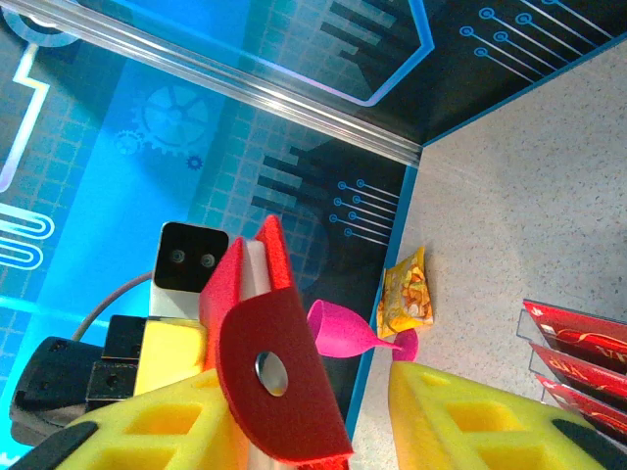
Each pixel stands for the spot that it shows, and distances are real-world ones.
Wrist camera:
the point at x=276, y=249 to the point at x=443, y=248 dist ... 53.8 cm
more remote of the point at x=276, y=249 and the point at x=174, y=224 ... The point at x=174, y=224
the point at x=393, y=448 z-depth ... 58.3 cm
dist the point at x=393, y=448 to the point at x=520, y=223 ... 38.2 cm
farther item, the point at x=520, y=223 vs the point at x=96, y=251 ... The point at x=96, y=251
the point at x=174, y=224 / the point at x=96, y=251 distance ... 53.8 cm
